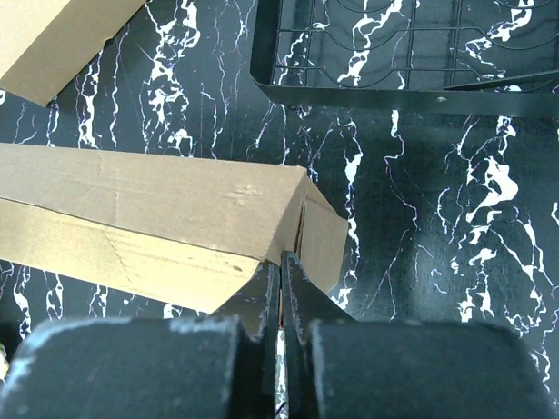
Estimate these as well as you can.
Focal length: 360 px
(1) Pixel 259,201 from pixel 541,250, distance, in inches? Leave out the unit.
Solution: 10.3
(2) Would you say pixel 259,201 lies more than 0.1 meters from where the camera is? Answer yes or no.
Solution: Yes
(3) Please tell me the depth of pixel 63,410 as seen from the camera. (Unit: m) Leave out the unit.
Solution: 0.029
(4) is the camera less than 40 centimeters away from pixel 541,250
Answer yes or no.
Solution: Yes
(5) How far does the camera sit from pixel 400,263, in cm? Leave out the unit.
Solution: 31.8
